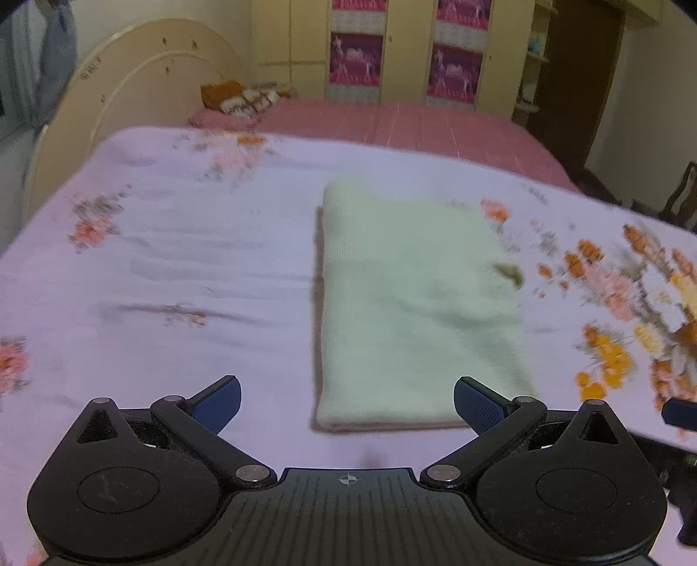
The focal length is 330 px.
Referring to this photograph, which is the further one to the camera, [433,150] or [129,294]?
[433,150]

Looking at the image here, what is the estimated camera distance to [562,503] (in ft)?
0.149

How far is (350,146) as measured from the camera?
1.735 feet

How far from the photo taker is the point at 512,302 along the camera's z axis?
279 mm

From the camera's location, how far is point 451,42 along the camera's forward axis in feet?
5.680

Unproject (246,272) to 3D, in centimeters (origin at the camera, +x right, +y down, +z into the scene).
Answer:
(-10.9, -3.2, 32.7)

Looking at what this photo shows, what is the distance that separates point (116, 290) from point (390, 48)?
96.77 inches

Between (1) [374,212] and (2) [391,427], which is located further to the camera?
(1) [374,212]

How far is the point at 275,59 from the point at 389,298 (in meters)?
2.550

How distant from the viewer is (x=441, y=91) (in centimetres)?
204.6

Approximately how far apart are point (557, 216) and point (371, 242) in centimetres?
36.5

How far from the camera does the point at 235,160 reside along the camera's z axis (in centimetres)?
45.9

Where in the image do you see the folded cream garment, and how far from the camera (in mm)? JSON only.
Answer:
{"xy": [409, 304], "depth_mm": 279}

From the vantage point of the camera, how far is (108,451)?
5.7cm

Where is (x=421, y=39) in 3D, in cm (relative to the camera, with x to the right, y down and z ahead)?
(50.6, -190.3, 174.9)

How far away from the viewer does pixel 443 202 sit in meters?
0.438

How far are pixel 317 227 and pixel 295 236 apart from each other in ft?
0.098
